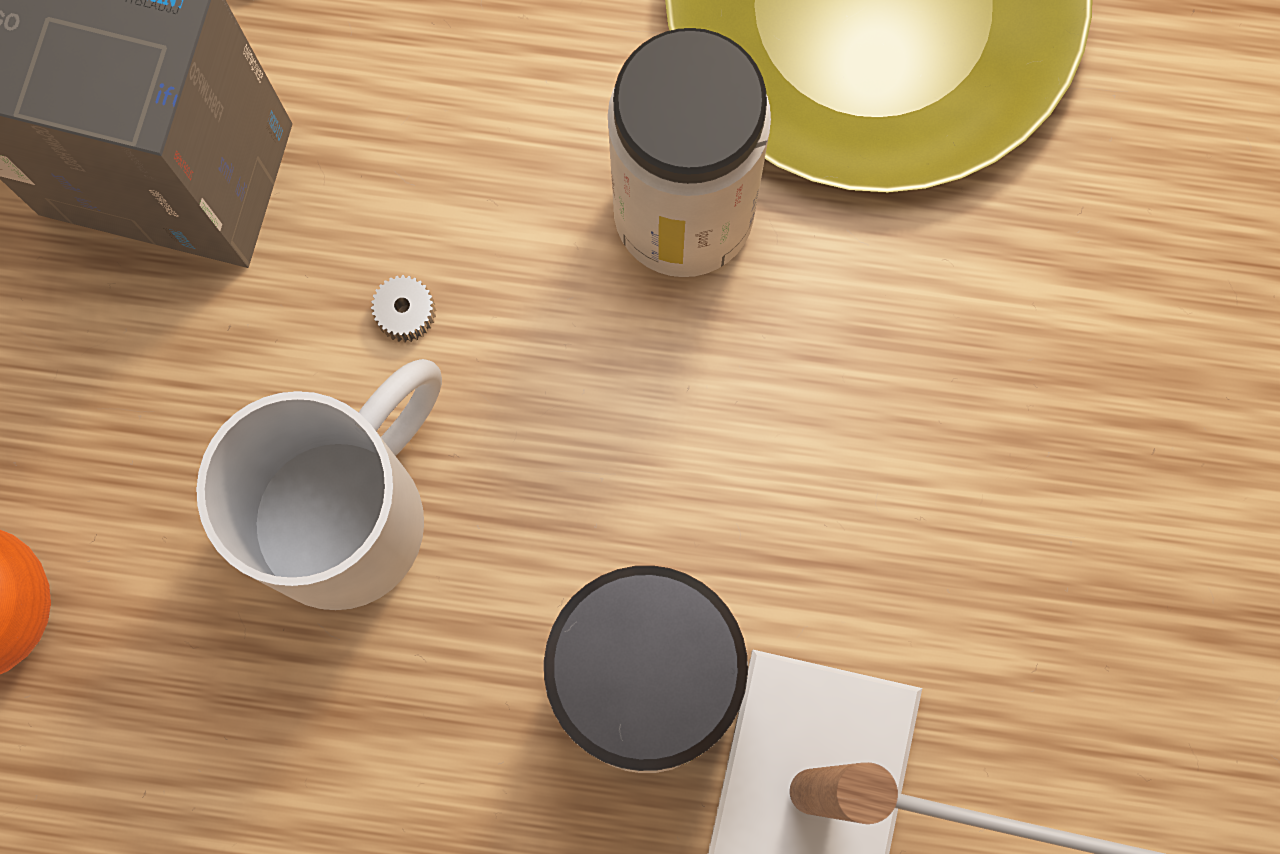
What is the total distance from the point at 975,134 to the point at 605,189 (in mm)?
161

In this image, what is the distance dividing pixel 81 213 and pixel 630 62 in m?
0.261

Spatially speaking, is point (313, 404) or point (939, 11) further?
point (939, 11)

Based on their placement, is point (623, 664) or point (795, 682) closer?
point (623, 664)

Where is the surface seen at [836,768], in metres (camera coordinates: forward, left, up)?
(0.624, -0.064, -0.111)

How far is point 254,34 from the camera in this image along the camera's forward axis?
0.853 meters

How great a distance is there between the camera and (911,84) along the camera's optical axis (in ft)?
2.766

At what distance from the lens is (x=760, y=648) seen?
802 mm

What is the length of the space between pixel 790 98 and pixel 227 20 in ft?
0.822

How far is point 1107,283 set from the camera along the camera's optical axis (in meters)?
0.830

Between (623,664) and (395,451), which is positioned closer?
(623,664)

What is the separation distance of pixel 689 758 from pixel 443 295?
0.248m

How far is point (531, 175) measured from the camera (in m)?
0.841

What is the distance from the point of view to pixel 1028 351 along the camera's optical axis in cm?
82.5

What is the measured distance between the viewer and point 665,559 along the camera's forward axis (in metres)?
0.809

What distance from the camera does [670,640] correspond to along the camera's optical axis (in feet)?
2.275

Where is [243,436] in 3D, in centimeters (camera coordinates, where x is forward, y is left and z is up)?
(73.9, 15.2, -0.4)
